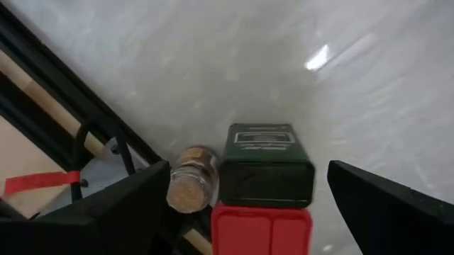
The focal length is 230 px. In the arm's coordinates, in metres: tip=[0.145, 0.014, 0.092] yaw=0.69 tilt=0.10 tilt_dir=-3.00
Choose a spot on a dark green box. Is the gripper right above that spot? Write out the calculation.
Dark green box: at (267, 172)
Going straight down, the gripper lands at: (250, 115)
Error right in the picture ≈ 0.011 m
Error up in the picture ≈ -0.017 m
Picture right, in the arm's axes = (cos(yaw), sin(yaw)) = (cos(0.69), sin(0.69)) = (0.771, 0.637)
Picture up, in the arm's axes = (-sin(yaw), cos(yaw)) = (-0.637, 0.771)
Move = error right × picture right + error up × picture up = 0.011 × (0.771, 0.637) + (-0.017) × (-0.637, 0.771) = (0.019, -0.006) m
Goal = tip + move = (0.145, 0.014) + (0.019, -0.006) = (0.164, 0.008) m
Distance to move = √(0.019² + (-0.006)²) = 0.01992 m
Lined up (within 0.02 m)? 0.01992 < 0.02, so yes
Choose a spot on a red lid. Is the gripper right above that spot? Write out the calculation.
Red lid: at (257, 231)
Going straight down, the gripper lands at: (250, 115)
Error right in the picture ≈ 0.006 m
Error up in the picture ≈ -0.063 m
Picture right, in the arm's axes = (cos(yaw), sin(yaw)) = (cos(0.69), sin(0.69)) = (0.771, 0.637)
Picture up, in the arm's axes = (-sin(yaw), cos(yaw)) = (-0.637, 0.771)
Move = error right × picture right + error up × picture up = 0.006 × (0.771, 0.637) + (-0.063) × (-0.637, 0.771) = (0.045, -0.045) m
Goal = tip + move = (0.145, 0.014) + (0.045, -0.045) = (0.190, -0.031) m
Distance to move = √(0.045² + (-0.045)²) = 0.064 m
Lined up (within 0.02 m)? 0.064 ≥ 0.02, so no
